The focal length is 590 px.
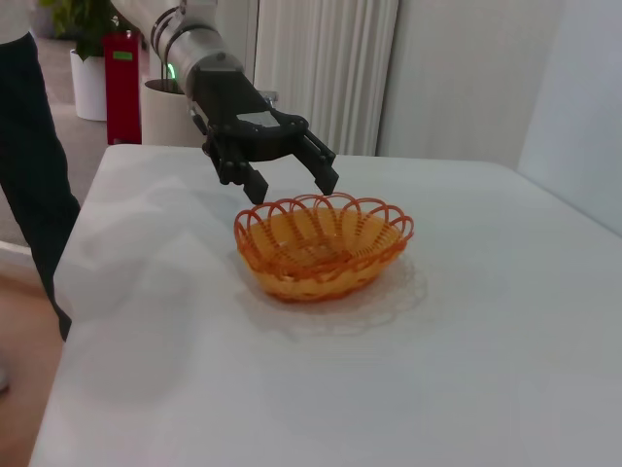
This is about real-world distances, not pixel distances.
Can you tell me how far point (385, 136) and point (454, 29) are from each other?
65.7 centimetres

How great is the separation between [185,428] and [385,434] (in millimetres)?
112

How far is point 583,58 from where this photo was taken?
2.511 feet

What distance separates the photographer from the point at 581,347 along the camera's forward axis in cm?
44.5

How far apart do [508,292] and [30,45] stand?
114.2cm

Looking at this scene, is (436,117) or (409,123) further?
(409,123)

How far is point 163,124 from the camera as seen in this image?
254.3cm

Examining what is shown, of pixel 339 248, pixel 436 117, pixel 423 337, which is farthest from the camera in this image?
pixel 436 117

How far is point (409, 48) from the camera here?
1916 mm

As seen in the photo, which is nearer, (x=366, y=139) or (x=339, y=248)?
(x=339, y=248)

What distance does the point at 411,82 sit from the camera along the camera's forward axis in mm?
1907

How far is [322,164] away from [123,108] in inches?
115.27

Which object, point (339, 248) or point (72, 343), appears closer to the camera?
point (72, 343)

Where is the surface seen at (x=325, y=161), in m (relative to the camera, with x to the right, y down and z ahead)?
(0.007, -0.065, 0.522)

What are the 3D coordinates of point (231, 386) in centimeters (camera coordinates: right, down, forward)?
(-5.2, 9.3, 36.3)

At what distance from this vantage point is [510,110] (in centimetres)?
128.3

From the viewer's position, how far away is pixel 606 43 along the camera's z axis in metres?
0.724

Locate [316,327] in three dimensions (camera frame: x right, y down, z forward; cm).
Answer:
(0.0, 6.8, 43.4)

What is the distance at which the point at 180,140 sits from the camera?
8.329 feet

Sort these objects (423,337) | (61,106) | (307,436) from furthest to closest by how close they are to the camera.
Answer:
1. (61,106)
2. (423,337)
3. (307,436)

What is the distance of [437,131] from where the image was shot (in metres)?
1.699

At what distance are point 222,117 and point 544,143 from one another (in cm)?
52.6

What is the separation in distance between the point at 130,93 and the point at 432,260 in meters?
2.938
